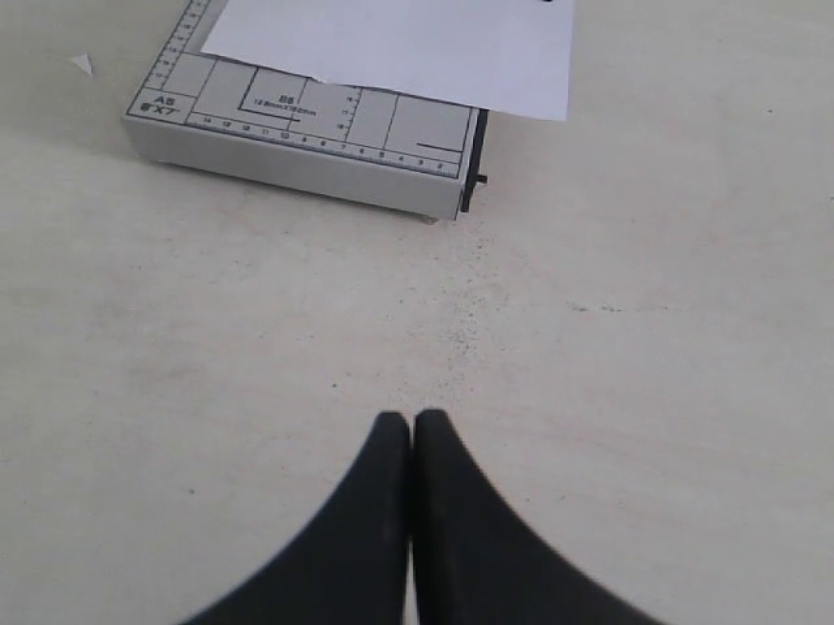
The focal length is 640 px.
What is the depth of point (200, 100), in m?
0.338
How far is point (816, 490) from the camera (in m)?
0.292
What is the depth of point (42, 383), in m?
0.293
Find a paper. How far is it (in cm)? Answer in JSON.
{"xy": [497, 55], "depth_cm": 36.8}
